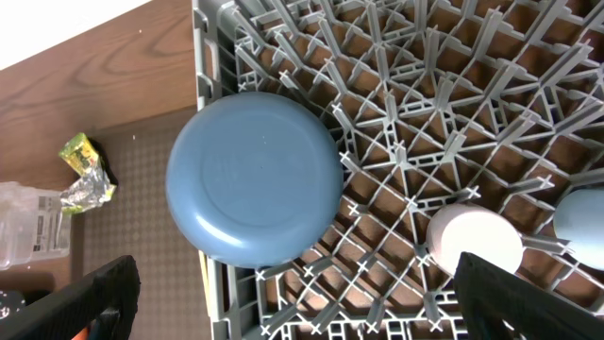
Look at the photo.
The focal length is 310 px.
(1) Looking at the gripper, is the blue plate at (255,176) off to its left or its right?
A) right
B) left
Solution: B
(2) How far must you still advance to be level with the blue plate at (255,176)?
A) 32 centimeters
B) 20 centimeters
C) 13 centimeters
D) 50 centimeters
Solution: B
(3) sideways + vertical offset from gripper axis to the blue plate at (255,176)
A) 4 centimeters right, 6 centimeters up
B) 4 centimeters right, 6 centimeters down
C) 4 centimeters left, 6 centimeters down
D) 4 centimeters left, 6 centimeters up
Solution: C
